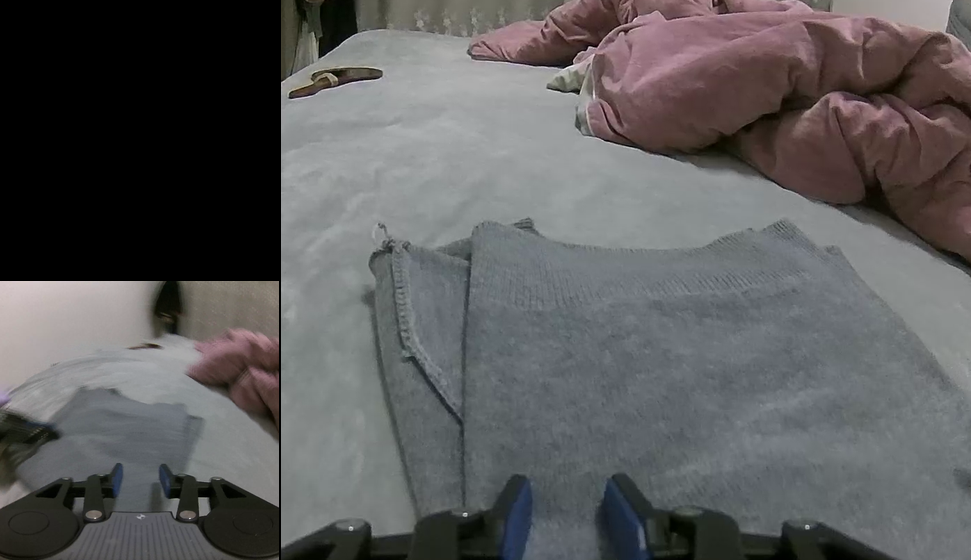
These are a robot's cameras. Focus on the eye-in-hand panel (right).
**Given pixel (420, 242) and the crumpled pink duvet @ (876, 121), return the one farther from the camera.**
crumpled pink duvet @ (876, 121)

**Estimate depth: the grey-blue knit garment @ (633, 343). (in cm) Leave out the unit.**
20.7

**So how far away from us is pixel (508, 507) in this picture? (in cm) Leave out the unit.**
10.8

